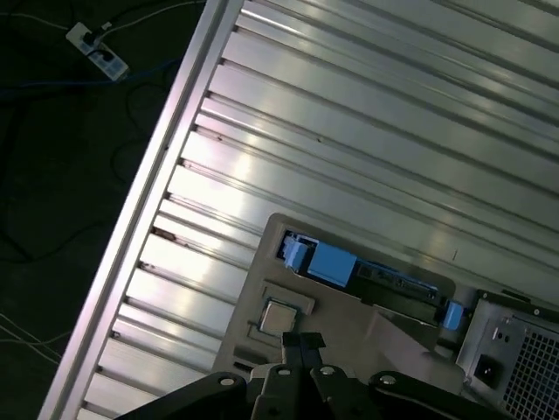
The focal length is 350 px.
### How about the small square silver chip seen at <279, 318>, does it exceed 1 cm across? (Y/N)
Y

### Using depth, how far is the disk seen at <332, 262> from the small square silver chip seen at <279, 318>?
15.9 cm

